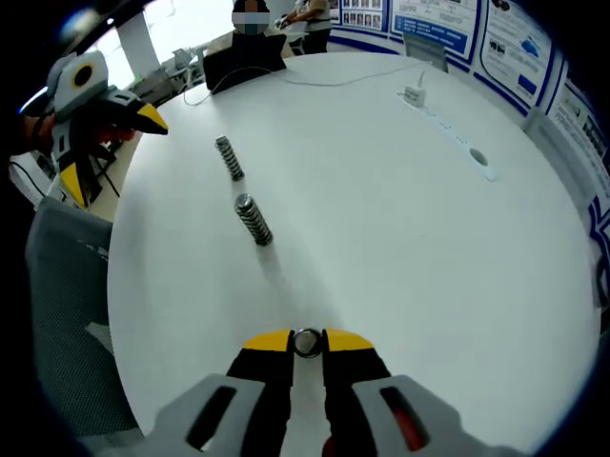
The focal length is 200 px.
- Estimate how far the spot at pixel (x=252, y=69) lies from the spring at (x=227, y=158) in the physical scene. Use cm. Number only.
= 42.7
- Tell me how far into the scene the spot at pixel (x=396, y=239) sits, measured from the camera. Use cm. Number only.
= 17.1
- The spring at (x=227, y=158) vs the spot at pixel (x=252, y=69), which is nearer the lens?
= spring at (x=227, y=158)
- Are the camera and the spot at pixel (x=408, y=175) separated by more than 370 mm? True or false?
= False
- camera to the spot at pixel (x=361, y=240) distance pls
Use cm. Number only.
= 17.3
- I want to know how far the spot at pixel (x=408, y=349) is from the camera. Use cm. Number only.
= 12.7
